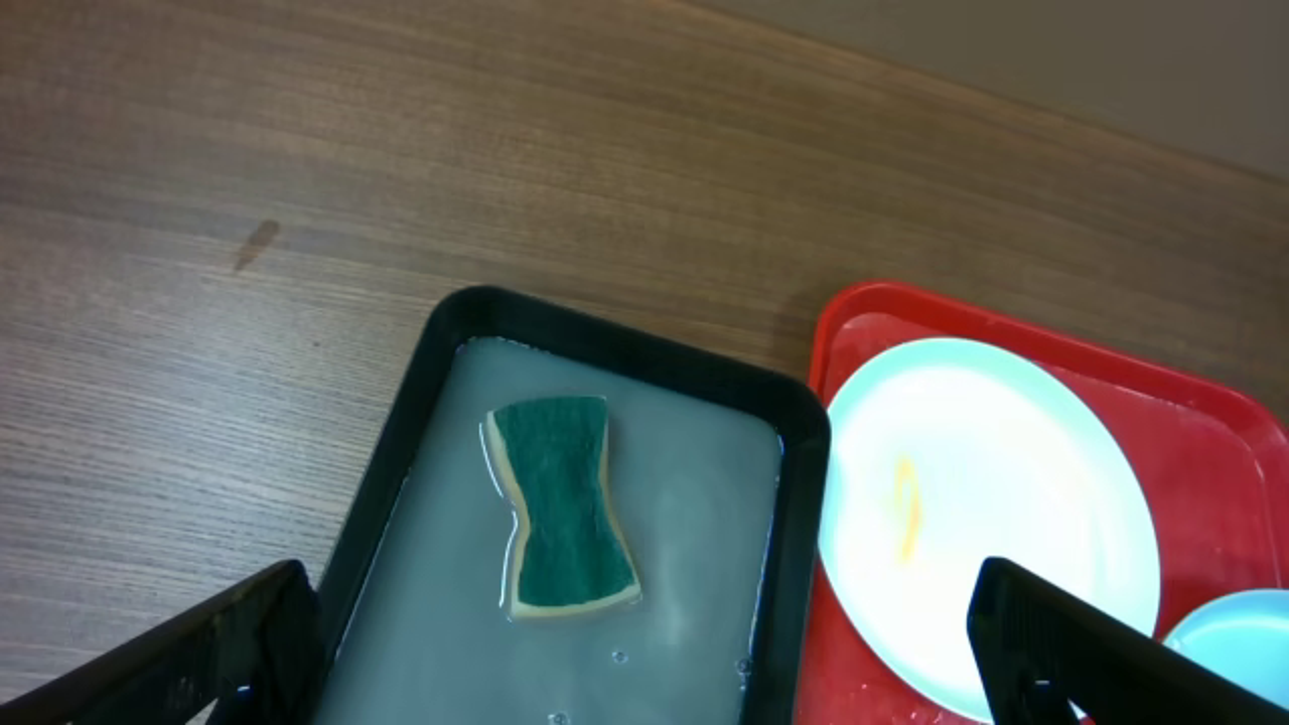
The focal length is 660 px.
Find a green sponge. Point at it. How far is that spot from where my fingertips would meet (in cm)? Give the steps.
Where the fingertips would meet: at (638, 595), depth ≈ 9.5 cm
Green sponge: at (570, 572), depth ≈ 26.5 cm
Forward = object depth - fingertip depth = 26.5 - 9.5 = 17.0 cm
Right of the fingertips ≈ -2.9 cm
Down from the fingertips ≈ 5.1 cm
Distance = sqrt(forward^2 + right^2 + down^2) = sqrt(17.0^2 + (-2.9)^2 + 5.1^2) = 18.0 cm
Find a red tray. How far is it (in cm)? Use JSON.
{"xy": [1201, 440], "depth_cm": 38.2}
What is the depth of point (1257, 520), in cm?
36.8
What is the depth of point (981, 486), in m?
0.343
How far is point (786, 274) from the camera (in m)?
0.377
